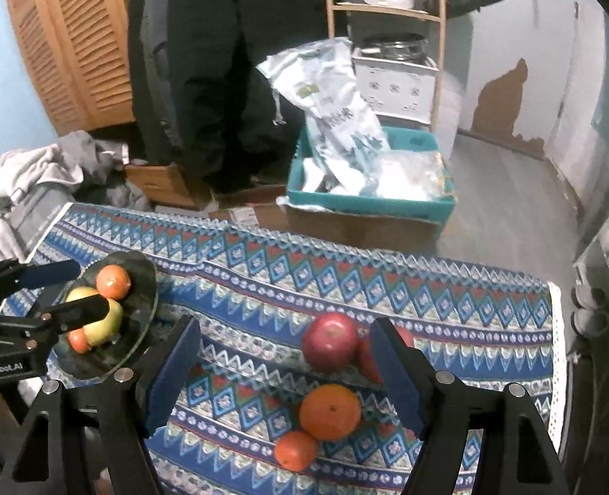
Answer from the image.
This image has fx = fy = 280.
[INFO] true distance the spot at (x=399, y=130) to the spot at (x=175, y=31) (cm): 59.4
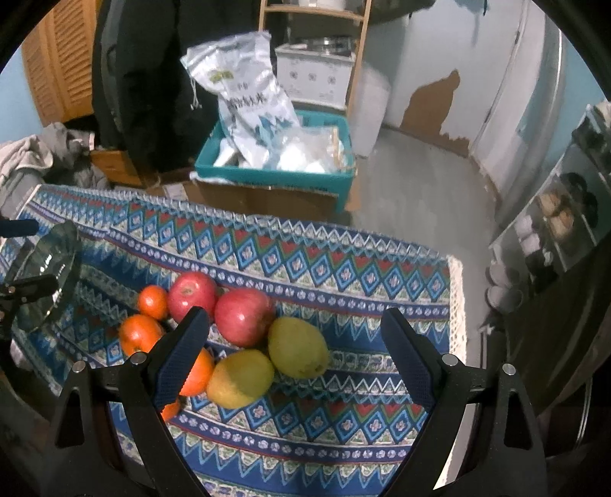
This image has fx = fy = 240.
[INFO] true distance the spot at (x=378, y=185) to the spot at (x=327, y=295) (cm): 83.9
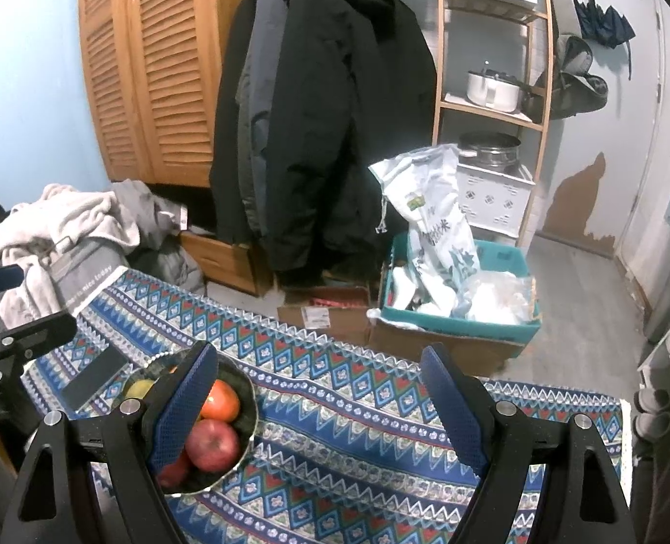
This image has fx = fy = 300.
[INFO] true distance the spot at (x=248, y=357) to the spot at (x=561, y=261) (cm): 156.5
